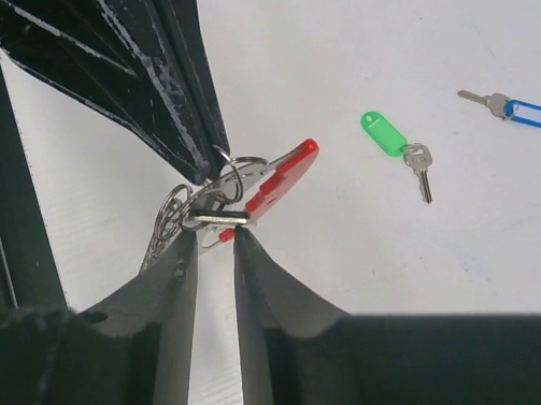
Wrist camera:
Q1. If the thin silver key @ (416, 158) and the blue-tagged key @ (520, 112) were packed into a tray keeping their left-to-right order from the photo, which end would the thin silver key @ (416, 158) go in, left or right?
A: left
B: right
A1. A: left

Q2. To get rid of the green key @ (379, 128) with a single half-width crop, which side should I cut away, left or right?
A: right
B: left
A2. A: right

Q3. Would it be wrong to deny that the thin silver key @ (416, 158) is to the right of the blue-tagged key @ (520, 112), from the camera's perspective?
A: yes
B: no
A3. B: no

